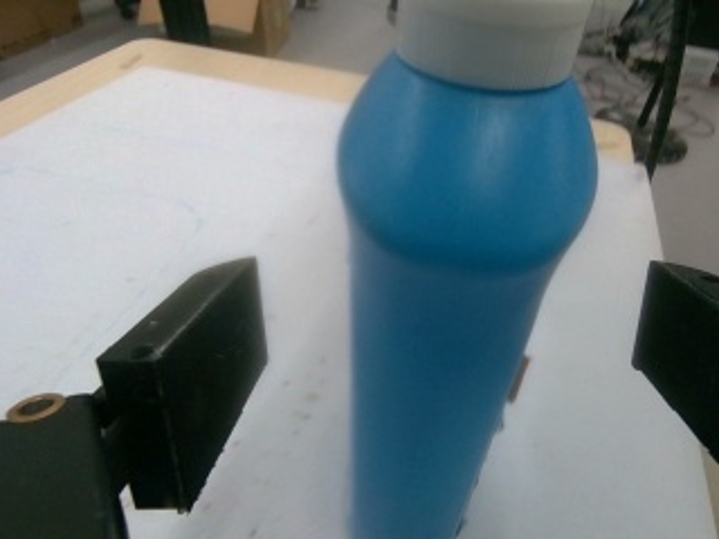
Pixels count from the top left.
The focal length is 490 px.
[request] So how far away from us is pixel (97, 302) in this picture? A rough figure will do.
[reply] about 28 centimeters
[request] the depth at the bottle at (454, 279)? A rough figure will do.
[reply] about 9 centimeters
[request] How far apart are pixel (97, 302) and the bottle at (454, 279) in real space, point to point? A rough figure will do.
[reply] about 25 centimeters
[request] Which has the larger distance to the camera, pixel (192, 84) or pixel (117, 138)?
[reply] pixel (192, 84)
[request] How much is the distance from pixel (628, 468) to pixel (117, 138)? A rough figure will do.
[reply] about 42 centimeters
